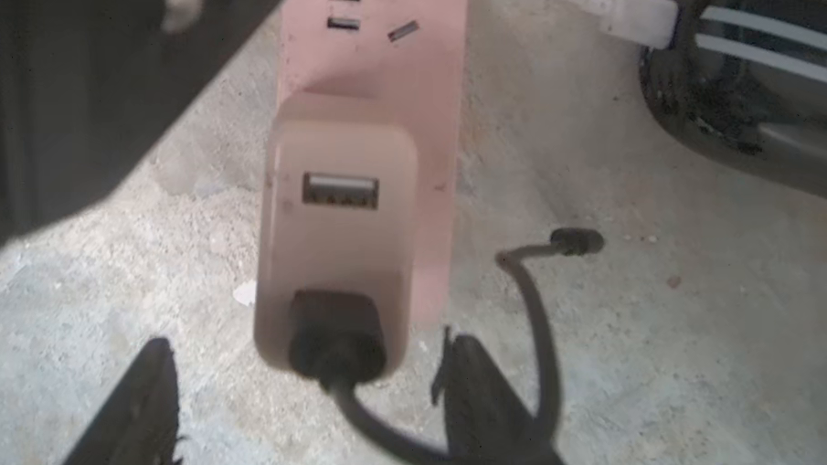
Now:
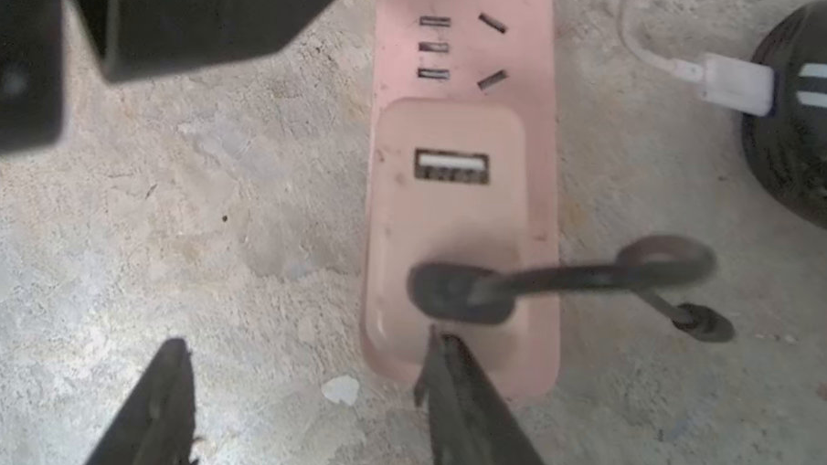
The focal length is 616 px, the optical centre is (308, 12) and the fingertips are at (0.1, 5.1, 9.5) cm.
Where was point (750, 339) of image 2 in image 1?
[619, 241]
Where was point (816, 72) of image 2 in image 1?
[715, 16]
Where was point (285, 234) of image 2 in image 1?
[196, 154]
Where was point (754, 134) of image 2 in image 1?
[650, 63]
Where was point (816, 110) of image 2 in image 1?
[708, 52]
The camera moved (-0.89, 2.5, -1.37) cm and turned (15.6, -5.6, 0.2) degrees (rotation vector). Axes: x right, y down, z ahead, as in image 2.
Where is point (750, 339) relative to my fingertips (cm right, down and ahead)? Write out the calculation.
In image 1: (619, 241)
Lens distortion: small
Corrected for the turn = (619, 241) rotated by (-15.6, 5.6, -0.2) degrees = (761, 482)
Disparity in y = 482 - 339 = 143 px
Pixels from centre = 482 - 12 = 470 px
Depth = (focal length * move down - pixels from centre * move ahead) / disparity = (616 * 2.5 - 470 * (-1.37)) / 143 = (1540 - (-643.9)) / 143 = 2183.9 / 143 = 15.3 cm
Right of the camera ≈ 11.1 cm
Down from the camera ≈ 7.5 cm
From the fingertips = (right, down, depth) - fingertips = (11.1, 7.5, 15.3) - (0.1, 5.1, 9.5) = (11.0, 2.4, 5.8) cm
Would the fingertips close on that exact spot? no
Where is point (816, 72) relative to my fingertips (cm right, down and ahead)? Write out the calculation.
In image 1: (715, 16)
Lens distortion: small
Corrected for the turn = (715, 16) rotated by (-15.6, 5.6, -0.2) degrees = (828, 194)
Disparity in y = 194 - 72 = 122 px
Pixels from centre = 194 - 12 = 182 px
Depth = (focal length * move down - pixels from centre * move ahead) / disparity = (616 * 2.5 - 182 * (-1.37)) / 122 = (1540 - (-249.34)) / 122 = 1789.34 / 122 = 14.7 cm
Right of the camera ≈ 12.2 cm
Down from the camera ≈ 1.3 cm
From the fingertips = (right, down, depth) - fingertips = (12.2, 1.3, 14.7) - (0.1, 5.1, 9.5) = (12.1, -3.8, 5.2) cm
Would the fingertips close on that exact spot? no
